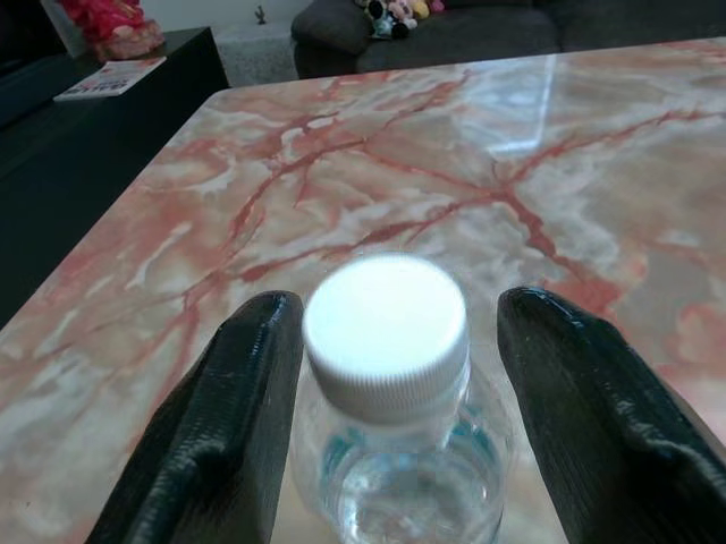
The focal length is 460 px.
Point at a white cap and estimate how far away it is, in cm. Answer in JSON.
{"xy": [383, 322], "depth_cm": 8.3}
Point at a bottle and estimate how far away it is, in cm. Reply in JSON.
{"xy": [402, 431], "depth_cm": 8.1}
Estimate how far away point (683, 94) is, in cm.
42.2
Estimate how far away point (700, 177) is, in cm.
32.4
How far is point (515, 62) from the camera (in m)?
0.538
